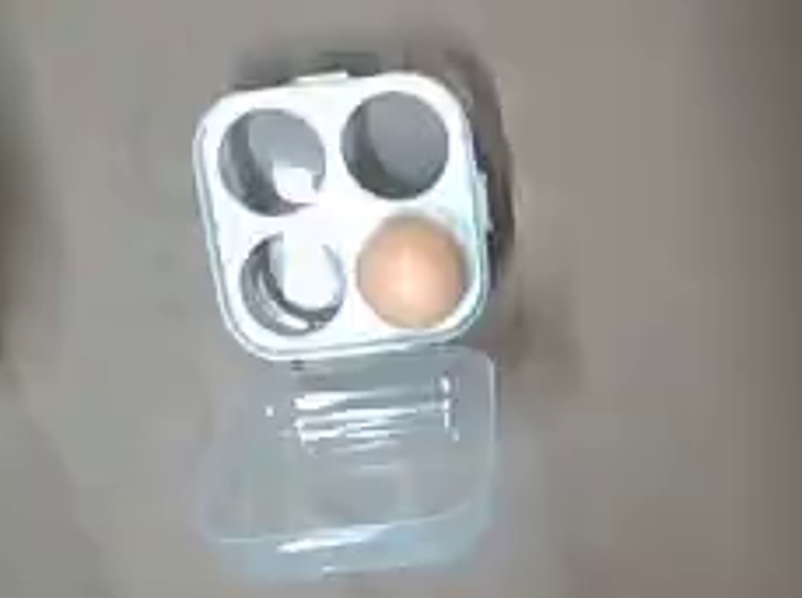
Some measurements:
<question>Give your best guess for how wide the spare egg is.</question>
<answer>roughly 3.8 centimeters</answer>
